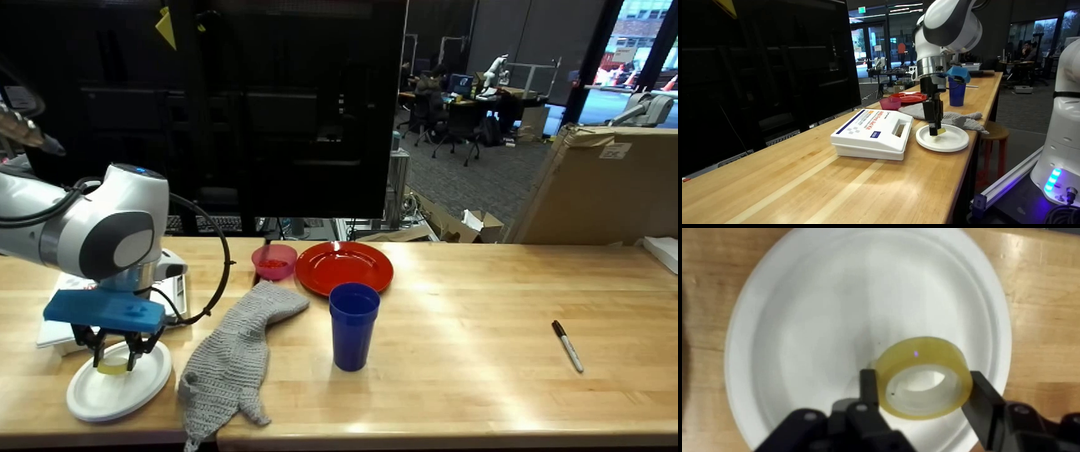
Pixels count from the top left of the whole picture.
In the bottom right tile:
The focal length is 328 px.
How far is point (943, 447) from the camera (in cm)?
19.2
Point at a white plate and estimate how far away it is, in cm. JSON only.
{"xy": [844, 283], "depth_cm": 16.3}
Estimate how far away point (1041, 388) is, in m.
0.232
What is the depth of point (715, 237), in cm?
15.5
